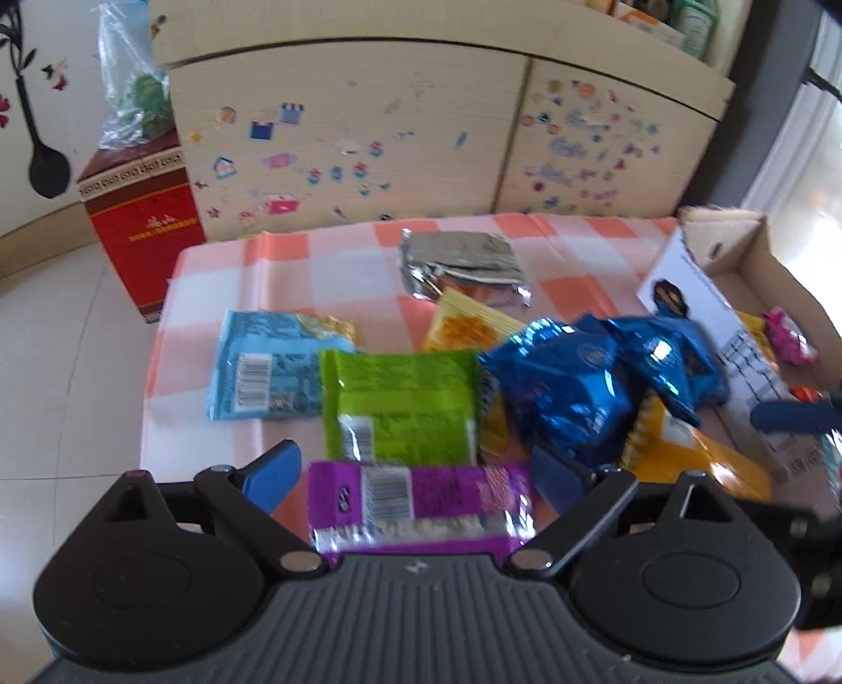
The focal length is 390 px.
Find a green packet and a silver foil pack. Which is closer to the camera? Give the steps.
Green packet: pixel (408, 409), depth ≈ 18.6 cm
Silver foil pack: pixel (478, 264), depth ≈ 25.0 cm
Depths: 18.6 < 25.0
Closer to the camera: green packet
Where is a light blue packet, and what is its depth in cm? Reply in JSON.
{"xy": [267, 352], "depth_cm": 20.2}
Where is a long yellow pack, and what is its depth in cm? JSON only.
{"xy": [463, 324], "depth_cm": 22.9}
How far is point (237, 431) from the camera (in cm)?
19.0
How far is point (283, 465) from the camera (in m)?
0.126
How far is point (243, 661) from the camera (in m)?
0.036
